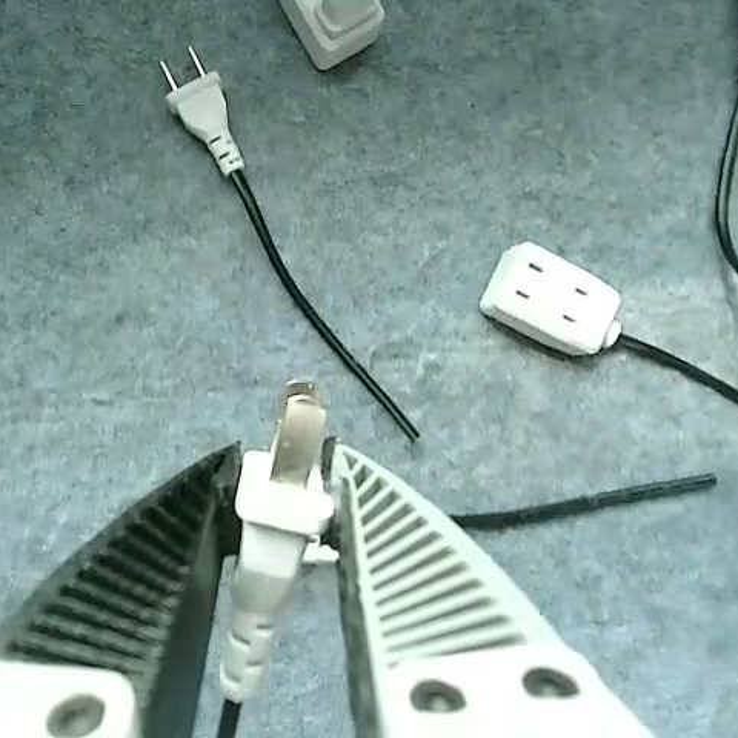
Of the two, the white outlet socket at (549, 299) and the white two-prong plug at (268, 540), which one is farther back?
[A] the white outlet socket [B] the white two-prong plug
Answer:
[A]
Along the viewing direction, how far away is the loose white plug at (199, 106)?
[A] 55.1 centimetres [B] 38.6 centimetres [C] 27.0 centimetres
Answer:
[C]
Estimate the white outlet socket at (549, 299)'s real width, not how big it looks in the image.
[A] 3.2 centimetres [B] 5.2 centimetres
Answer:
[A]
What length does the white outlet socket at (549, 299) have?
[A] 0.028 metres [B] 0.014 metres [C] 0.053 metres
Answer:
[C]
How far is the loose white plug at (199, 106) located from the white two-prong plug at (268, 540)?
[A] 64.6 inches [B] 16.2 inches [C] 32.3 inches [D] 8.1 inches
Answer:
[D]
